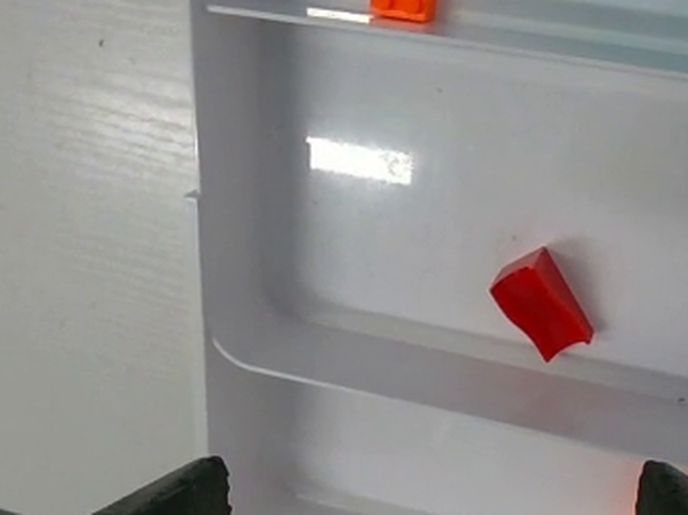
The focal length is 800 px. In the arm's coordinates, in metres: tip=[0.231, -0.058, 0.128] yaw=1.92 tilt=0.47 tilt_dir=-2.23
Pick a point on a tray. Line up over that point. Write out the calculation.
Tray: pixel (402, 375)
Going straight down, the gripper lands at: (533, 285)
Gap right in the image ≈ -0.039 m
Gap up in the image ≈ -0.031 m
Image right, in the arm's axes = (cos(yaw), sin(yaw)) = (cos(1.92), sin(1.92)) = (-0.342, 0.940)
Image up, in the arm's axes = (-sin(yaw), cos(yaw)) = (-0.940, -0.342)
Move = gap right · image right + gap up · image up = -0.039 · (-0.342, 0.940) + (-0.031) · (-0.940, -0.342) = (0.042, -0.026) m
Target = tip + move = (0.231, -0.058) + (0.042, -0.026) = (0.273, -0.084) m
Length of the move = √(0.042² + (-0.026)²) = 0.049 m
Lined up before the move (within 0.02 m)? 0.049 ≥ 0.02, so no
